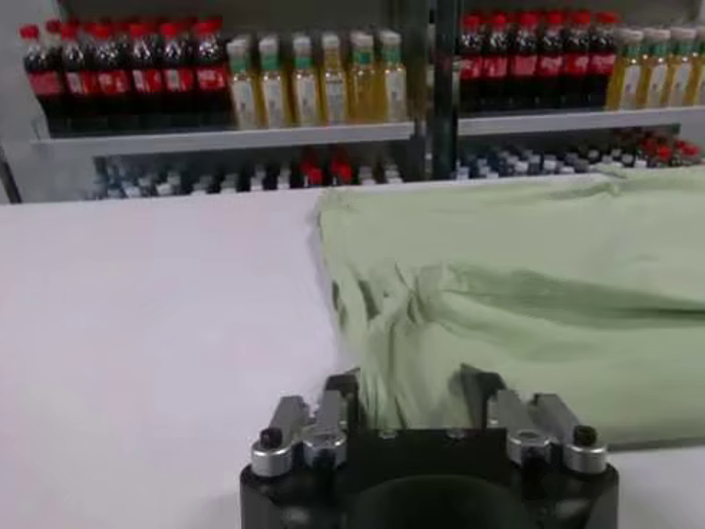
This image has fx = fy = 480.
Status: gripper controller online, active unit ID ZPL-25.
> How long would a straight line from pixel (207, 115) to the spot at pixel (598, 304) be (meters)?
1.074
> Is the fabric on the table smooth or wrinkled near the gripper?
Wrinkled and bunched up
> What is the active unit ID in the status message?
The active unit ID is ZPL-25.
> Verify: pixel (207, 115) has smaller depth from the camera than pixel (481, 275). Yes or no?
no
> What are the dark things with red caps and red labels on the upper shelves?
Bottles of dark soda
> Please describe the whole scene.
A black and silver gripper reaches over a white table towards a crumpled piece of light green fabric. Behind the table are shelves lined with drink bottles, some dark with red caps and others golden with pale caps.
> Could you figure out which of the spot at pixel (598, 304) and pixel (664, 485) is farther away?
spot at pixel (598, 304)
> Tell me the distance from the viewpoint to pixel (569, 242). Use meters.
0.381
